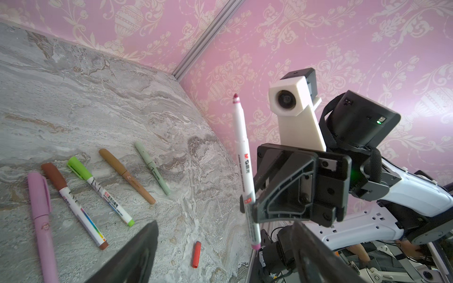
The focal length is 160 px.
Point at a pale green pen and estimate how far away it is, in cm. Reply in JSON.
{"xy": [152, 168], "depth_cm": 35.8}
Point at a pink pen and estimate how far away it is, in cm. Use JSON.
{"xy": [40, 213], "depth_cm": 19.5}
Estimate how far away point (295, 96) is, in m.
0.151
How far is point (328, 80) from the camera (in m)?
0.620
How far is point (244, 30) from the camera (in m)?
0.699
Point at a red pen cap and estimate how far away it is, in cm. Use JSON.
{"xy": [196, 253], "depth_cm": 31.9}
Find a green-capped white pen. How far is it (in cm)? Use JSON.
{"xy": [98, 188], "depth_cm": 25.9}
